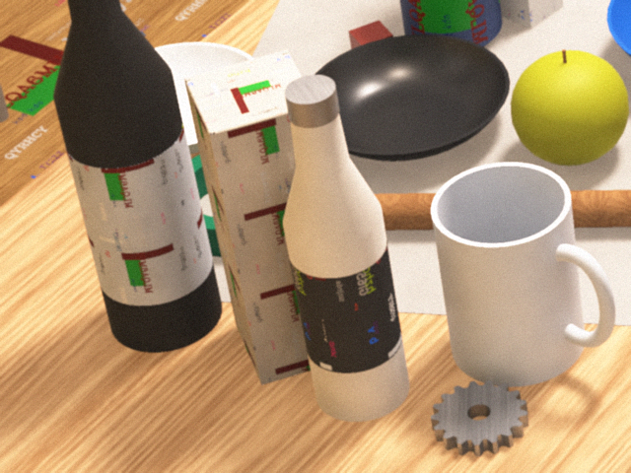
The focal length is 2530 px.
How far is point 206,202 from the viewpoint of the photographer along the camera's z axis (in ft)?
5.865

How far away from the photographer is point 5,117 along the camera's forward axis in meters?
3.199

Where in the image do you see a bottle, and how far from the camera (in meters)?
(340, 265), 1.505 meters

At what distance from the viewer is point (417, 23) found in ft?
6.156

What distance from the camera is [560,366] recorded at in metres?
1.583

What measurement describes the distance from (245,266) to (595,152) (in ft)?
0.971

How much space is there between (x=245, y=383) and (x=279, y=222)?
0.128 metres

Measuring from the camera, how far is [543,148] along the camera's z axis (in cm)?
172.9

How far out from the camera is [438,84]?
185.3 centimetres

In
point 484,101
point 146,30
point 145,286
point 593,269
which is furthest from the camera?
point 146,30

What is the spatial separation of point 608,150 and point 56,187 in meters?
0.399

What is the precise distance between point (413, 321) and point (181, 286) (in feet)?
0.500

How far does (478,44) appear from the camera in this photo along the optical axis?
6.051 feet

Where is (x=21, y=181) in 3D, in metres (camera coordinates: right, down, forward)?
(-0.358, -0.067, 3.087)

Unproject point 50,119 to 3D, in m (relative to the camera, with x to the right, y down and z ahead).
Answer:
(-0.333, -0.147, 3.186)

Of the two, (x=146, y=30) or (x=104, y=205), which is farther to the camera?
(x=146, y=30)

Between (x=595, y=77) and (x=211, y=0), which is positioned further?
(x=211, y=0)

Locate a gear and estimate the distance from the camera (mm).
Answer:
(485,431), 1541 mm

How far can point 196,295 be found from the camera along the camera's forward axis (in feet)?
5.404
